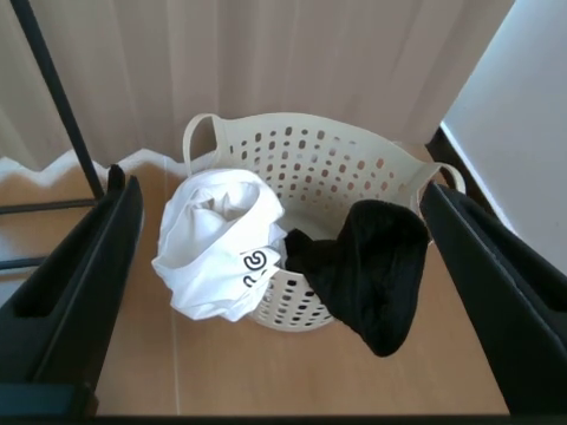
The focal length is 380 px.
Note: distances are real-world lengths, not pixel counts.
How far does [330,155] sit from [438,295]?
0.457 m

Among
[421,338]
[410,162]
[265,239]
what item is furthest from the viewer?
[421,338]

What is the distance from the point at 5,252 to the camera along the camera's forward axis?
34.95 inches

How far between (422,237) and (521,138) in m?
0.571

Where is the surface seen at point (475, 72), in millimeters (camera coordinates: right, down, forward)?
(518, -379, 1071)

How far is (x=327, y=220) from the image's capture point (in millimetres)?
1005

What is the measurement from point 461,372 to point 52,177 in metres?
1.156

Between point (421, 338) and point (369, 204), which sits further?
point (421, 338)

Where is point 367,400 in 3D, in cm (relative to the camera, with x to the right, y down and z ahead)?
(17.6, 39.4, 81.4)

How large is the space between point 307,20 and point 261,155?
1.008ft

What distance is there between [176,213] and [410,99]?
0.794m

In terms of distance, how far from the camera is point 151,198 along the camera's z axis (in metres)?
1.036

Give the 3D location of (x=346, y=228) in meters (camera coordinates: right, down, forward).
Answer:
(0.096, 0.025, 0.599)

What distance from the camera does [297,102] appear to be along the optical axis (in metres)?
1.014

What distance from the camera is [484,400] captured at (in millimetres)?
853

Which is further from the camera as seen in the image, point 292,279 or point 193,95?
point 193,95

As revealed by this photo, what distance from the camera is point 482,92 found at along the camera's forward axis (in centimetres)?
105.7

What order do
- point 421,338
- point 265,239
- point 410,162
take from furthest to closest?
1. point 421,338
2. point 410,162
3. point 265,239

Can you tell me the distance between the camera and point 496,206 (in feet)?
3.487

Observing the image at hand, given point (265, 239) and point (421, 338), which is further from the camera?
point (421, 338)

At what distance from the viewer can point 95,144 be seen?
98.5cm

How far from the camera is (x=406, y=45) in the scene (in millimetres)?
952

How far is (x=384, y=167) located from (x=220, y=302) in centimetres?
45.5
